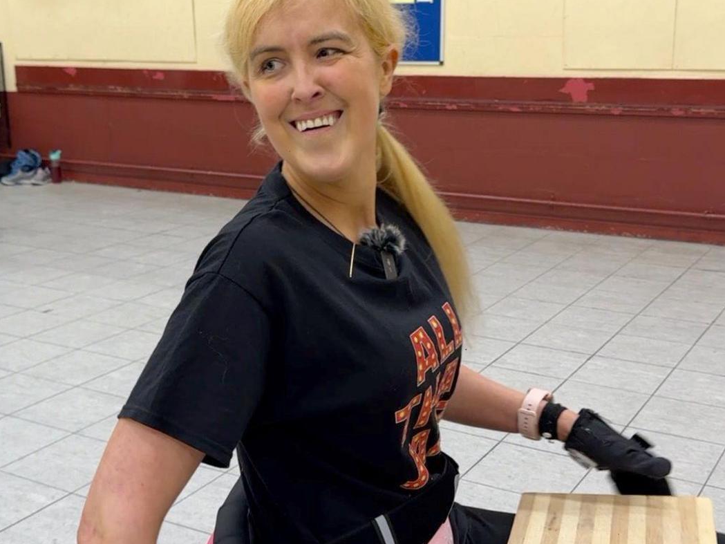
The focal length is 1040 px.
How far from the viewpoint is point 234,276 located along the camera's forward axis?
116 centimetres

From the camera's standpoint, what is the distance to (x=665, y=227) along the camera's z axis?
5.79m

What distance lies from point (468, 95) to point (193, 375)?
523 cm

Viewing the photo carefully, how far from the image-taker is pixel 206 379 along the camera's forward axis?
1.12 metres

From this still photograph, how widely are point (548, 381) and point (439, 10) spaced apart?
307 centimetres

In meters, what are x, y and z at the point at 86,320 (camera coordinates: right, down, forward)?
(-1.20, 0.21, 4.43)

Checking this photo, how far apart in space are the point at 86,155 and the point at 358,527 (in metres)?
6.96

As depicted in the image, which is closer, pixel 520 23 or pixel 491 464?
pixel 491 464

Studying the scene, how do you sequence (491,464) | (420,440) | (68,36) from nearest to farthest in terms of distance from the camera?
1. (420,440)
2. (491,464)
3. (68,36)

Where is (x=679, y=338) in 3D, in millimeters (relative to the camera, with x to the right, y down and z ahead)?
(1228, 258, 4147)

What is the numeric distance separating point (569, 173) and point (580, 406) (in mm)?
2742

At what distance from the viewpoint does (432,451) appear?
147 cm

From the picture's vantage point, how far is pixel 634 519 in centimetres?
152

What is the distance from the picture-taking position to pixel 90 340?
163 inches

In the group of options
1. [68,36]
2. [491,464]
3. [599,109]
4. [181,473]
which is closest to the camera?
[181,473]

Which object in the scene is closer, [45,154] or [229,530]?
[229,530]

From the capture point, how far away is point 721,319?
4380 mm

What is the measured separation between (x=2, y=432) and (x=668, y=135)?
3.87 metres

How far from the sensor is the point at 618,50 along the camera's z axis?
5665 mm

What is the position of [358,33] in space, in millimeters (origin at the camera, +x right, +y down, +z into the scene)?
(-6, -302, 1320)

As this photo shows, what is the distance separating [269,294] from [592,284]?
3938mm

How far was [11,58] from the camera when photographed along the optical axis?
26.1 ft

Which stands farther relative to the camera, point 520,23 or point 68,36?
point 68,36
